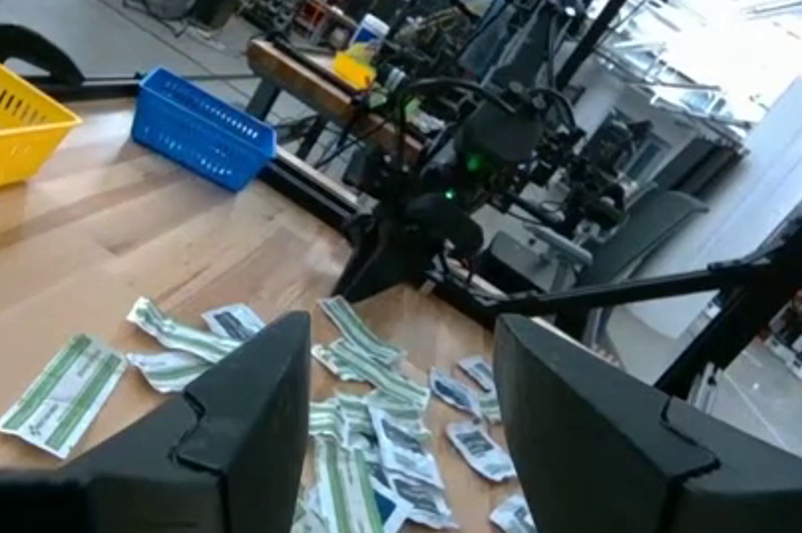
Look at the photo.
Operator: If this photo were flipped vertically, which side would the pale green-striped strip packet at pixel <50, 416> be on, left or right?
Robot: left
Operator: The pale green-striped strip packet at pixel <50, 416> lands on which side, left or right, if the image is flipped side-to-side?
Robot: right
